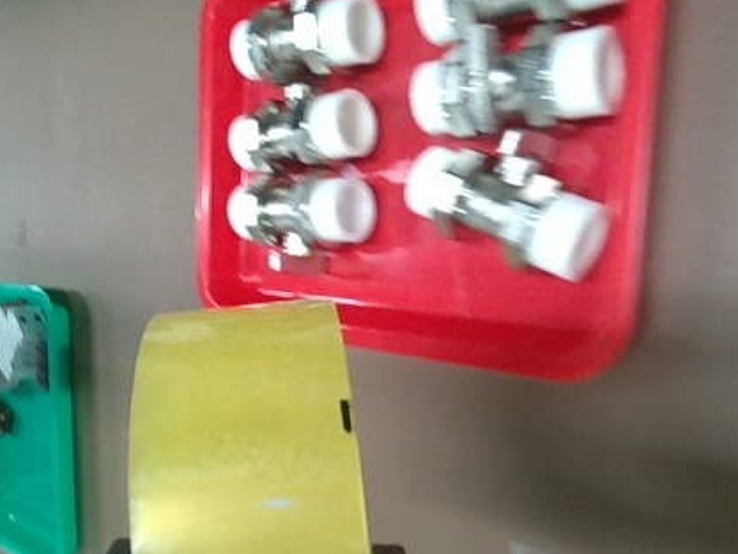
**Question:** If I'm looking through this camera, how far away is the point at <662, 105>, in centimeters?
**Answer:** about 35.3 cm

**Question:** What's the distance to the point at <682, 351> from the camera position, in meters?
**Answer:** about 0.349 m

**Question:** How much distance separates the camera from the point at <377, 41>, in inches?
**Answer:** about 17.4 in

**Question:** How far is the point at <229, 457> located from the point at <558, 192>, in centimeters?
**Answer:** about 25.6 cm

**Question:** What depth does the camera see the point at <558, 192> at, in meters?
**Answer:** about 0.348 m

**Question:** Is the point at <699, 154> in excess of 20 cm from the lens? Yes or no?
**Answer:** yes

